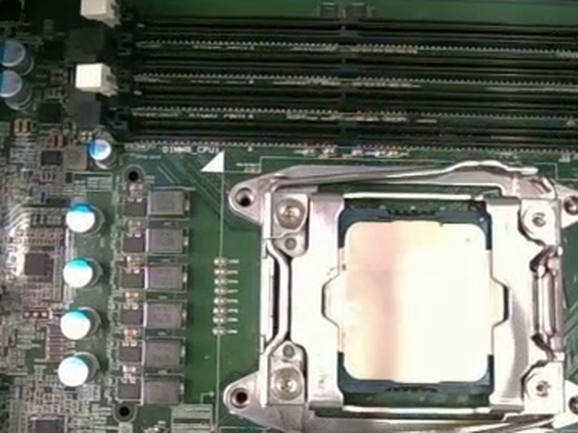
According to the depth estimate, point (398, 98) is 7 inches from the camera.
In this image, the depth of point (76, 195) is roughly 7 inches.
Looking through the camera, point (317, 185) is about 7 inches away.
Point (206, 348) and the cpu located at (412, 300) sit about 2 inches from each other.
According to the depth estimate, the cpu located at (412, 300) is 7 inches from the camera.
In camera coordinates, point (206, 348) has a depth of 7 inches.
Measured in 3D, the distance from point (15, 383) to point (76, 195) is 2 inches.
